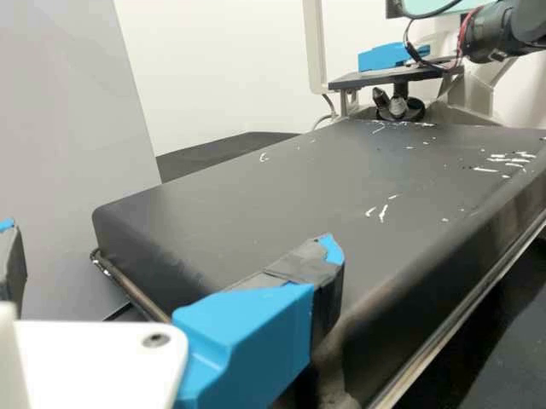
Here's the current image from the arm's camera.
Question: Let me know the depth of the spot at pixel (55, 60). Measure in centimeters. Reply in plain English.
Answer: The z-distance from the camera to the spot at pixel (55, 60) is 31.9 centimeters.

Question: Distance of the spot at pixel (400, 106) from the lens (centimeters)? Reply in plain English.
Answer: The spot at pixel (400, 106) is at a depth of 60.6 centimeters.

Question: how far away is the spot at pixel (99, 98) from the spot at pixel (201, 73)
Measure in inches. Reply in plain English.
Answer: Taking depth into account, the spot at pixel (201, 73) and the spot at pixel (99, 98) are 33.5 inches apart.

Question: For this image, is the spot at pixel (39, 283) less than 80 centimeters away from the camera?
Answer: Yes.

